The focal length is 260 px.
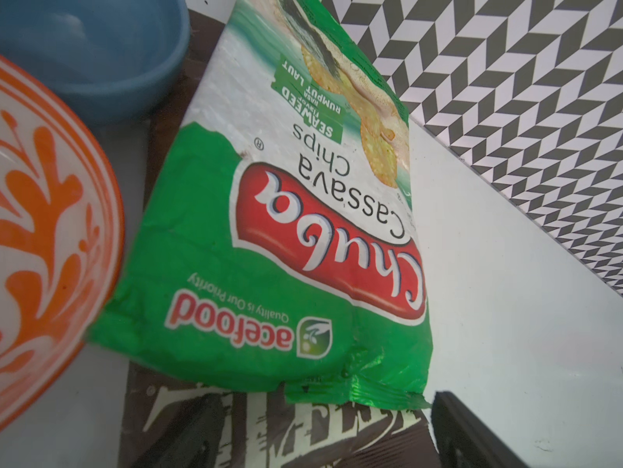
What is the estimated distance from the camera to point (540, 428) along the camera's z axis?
0.904 ft

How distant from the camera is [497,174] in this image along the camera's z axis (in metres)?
0.391

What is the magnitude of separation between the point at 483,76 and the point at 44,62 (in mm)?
370

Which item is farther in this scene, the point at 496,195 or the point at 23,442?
the point at 496,195

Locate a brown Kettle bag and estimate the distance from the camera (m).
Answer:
(282, 437), 0.114 m

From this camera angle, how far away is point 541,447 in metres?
0.266

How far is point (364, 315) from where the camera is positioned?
13.3 cm

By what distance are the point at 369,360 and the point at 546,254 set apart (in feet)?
1.591

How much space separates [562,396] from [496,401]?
0.492 feet

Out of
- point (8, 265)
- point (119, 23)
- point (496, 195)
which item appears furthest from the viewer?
point (496, 195)

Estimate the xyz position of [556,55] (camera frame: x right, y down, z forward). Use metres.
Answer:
(0.242, -0.165, 0.268)

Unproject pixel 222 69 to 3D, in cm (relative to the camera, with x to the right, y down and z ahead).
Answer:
(-4.2, -7.3, 13.0)

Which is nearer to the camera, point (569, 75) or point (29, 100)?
point (29, 100)

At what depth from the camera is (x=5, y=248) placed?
9.9 cm

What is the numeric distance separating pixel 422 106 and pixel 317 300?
12.22 inches

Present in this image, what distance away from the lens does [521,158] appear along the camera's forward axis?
36.4 centimetres

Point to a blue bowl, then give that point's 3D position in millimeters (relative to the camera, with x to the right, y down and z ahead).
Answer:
(89, 53), at (-129, -97, 159)

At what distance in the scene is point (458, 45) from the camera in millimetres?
278

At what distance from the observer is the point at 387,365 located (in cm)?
13.4
